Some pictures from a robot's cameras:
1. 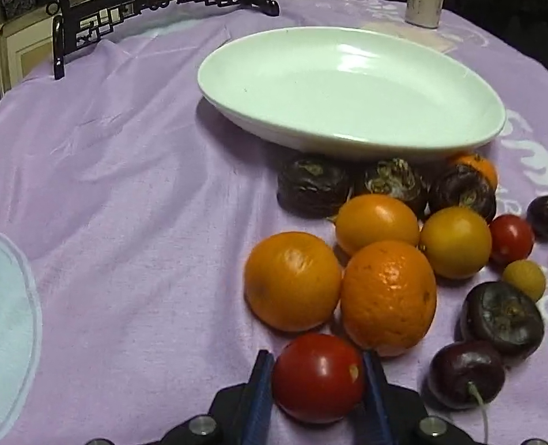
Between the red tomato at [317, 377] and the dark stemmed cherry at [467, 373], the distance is 5.8 cm.
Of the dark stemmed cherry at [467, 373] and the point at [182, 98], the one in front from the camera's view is the dark stemmed cherry at [467, 373].
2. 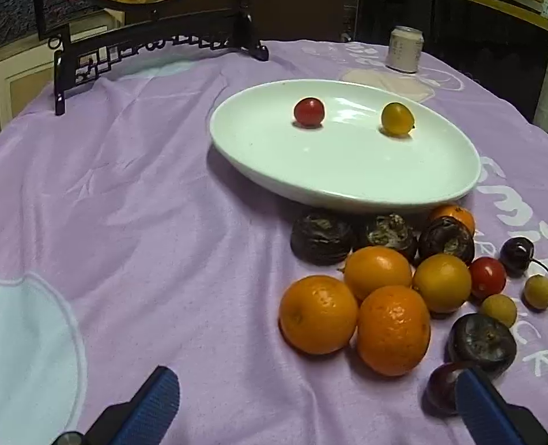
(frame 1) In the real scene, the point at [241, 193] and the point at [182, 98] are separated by 14.9 cm, point to point.
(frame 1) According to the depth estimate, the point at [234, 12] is 58.5 cm from the camera.
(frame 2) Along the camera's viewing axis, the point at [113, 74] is 55.8 cm out.
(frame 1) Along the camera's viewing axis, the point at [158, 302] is 15.7 cm out.
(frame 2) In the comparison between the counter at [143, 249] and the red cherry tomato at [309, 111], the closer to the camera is the counter.
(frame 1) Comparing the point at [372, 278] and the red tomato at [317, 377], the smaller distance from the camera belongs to the red tomato at [317, 377].
